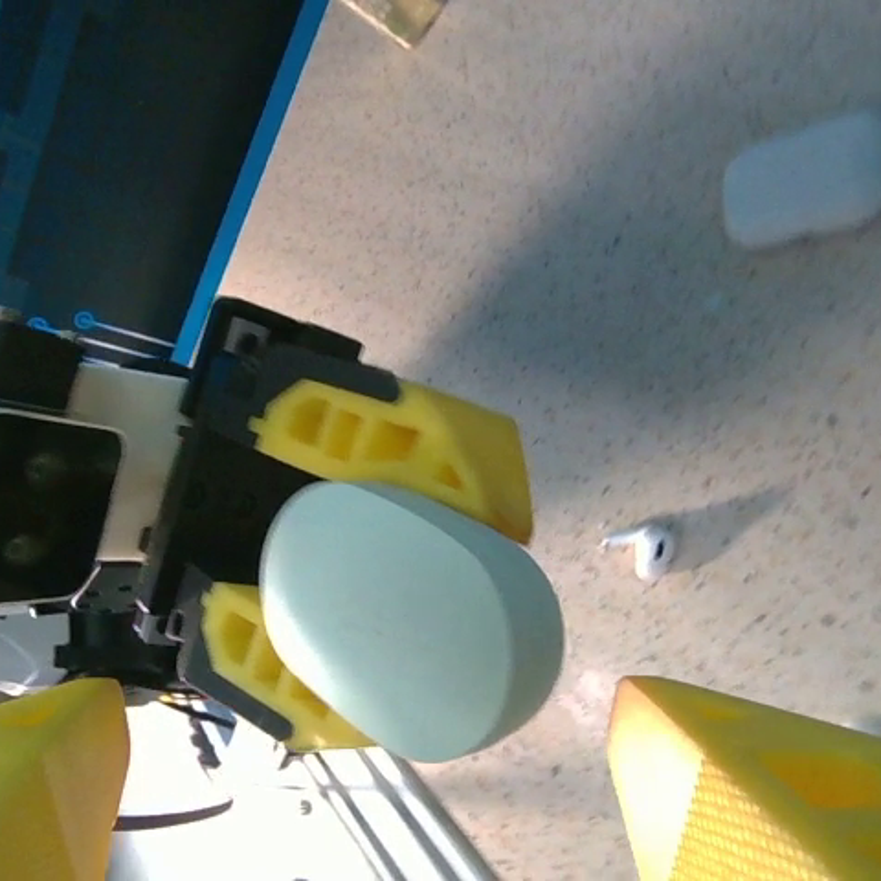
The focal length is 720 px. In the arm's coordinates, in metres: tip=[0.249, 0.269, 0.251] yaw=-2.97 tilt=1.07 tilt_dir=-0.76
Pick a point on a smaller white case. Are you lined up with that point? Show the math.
Smaller white case: pixel (812, 178)
Spot straight below the gripper: (509, 708)
Offset right in the picture ~ 0.020 m
Offset up in the picture ~ 0.186 m
Picture right, in the arm's axes = (cos(yaw), sin(yaw)) = (cos(-2.97), sin(-2.97)) = (-0.985, -0.171)
Picture up, in the arm's axes = (-sin(yaw), cos(yaw)) = (0.171, -0.985)
Move = offset right * picture right + offset up * picture up = 0.020 * (-0.985, -0.171) + 0.186 * (0.171, -0.985) = (0.012, -0.187) m
Target = tip + move = (0.249, 0.269) + (0.012, -0.187) = (0.261, 0.082) m
Distance to move = sqrt(0.012**2 + (-0.187)**2) = 0.187 m
Lined up (within 0.02 m)? 0.187 >= 0.02, so no
